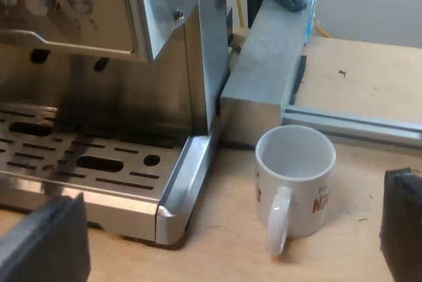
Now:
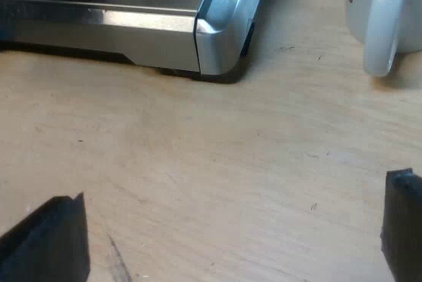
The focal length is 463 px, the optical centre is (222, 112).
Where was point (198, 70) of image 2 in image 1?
[154, 240]
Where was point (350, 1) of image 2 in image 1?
[259, 201]
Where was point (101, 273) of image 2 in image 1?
out of view
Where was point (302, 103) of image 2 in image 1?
[224, 269]
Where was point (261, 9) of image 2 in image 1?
[199, 195]
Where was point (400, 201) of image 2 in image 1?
on the gripper
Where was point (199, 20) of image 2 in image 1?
[160, 207]
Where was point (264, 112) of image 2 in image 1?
[198, 274]
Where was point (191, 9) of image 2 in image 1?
[154, 198]
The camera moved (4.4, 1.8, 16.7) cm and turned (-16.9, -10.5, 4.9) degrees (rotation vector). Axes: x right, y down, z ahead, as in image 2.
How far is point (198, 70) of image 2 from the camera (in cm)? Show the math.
Match in image 1: (154, 240)
Lens distortion: small
Corrected for the turn = (154, 240) rotated by (16.9, 10.5, -4.9) degrees = (246, 101)
Parallax in x = 246 - 198 = 48 px
Pixels from centre = 246 - 222 = 24 px
Depth = (focal length * move right - pixels from centre * move ahead) / parallax = (463 * 4.4 - 24 * 16.7) / 48 = (2037.2 - 400.8) / 48 = 1636.4 / 48 = 34.1 cm
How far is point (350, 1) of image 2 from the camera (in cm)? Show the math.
Match in image 1: (259, 201)
Lens distortion: small
Corrected for the turn = (259, 201) rotated by (16.9, 10.5, -4.9) degrees = (348, 56)
Parallax in y = 56 - 1 = 55 px
Pixels from centre = 56 - 112 = -56 px
Depth = (focal length * move down - pixels from centre * move ahead) / parallax = (463 * 1.8 - (-56) * 16.7) / 55 = (833.4 - (-935.2)) / 55 = 1768.6 / 55 = 32.2 cm
